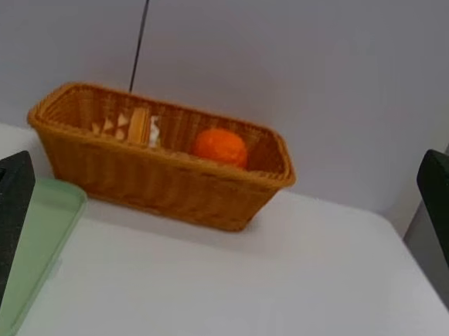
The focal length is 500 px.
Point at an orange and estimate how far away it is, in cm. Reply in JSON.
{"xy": [219, 145], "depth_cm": 59.6}
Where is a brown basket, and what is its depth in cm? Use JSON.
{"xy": [178, 186], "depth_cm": 53.7}
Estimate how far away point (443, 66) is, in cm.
64.6
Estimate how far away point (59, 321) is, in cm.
38.2
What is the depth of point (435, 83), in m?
0.655
